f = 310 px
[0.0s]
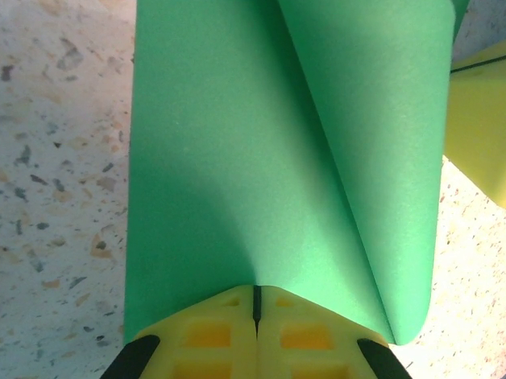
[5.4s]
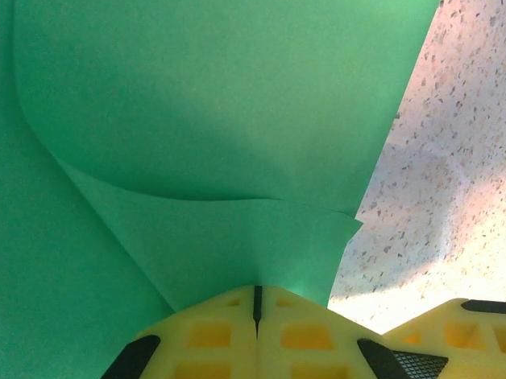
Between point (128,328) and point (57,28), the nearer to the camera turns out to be point (57,28).
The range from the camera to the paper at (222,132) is 7 centimetres.
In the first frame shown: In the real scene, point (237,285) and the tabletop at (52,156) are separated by 6 centimetres, point to point.
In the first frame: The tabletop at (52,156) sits 6 centimetres from the camera.
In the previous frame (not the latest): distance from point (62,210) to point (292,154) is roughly 6 centimetres
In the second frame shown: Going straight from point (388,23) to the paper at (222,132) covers 6 centimetres.
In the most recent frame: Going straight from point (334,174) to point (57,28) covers 8 centimetres.
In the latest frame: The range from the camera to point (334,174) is 10 centimetres.
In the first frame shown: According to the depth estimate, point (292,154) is 8 centimetres from the camera.
